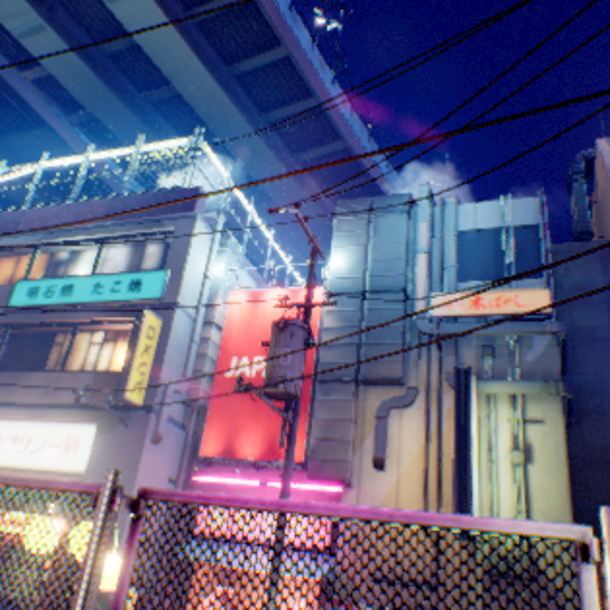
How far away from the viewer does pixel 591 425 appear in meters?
16.6

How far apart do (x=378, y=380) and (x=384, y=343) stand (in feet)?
3.22

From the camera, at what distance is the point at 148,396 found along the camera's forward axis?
636 inches

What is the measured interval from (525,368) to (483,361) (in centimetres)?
98

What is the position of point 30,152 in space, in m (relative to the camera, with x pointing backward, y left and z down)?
(-39.37, 18.25, -10.14)

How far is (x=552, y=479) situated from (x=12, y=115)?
119ft

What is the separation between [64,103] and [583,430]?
3055 centimetres

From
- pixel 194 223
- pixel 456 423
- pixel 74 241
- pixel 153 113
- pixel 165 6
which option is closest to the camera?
pixel 456 423

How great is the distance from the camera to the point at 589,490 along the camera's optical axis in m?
16.0

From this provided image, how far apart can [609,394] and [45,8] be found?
88.0ft

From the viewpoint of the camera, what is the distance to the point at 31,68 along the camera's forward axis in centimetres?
3156

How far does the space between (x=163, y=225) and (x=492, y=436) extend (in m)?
11.0

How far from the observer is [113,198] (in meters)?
20.1

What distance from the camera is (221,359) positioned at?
1782cm

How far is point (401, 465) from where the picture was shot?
15.1 metres

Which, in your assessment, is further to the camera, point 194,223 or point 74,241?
point 74,241

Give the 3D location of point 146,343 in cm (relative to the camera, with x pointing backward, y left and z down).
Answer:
(-1633, 427, 100)

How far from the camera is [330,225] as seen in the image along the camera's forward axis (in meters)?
38.9

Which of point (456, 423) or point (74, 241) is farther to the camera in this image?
point (74, 241)

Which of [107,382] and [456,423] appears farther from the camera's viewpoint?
[107,382]

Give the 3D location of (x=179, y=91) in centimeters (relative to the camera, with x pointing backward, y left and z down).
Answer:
(-2952, 625, -1049)

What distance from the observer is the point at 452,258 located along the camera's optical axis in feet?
55.4

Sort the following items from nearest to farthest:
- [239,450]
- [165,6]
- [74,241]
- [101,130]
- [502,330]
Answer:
[502,330] → [239,450] → [74,241] → [165,6] → [101,130]
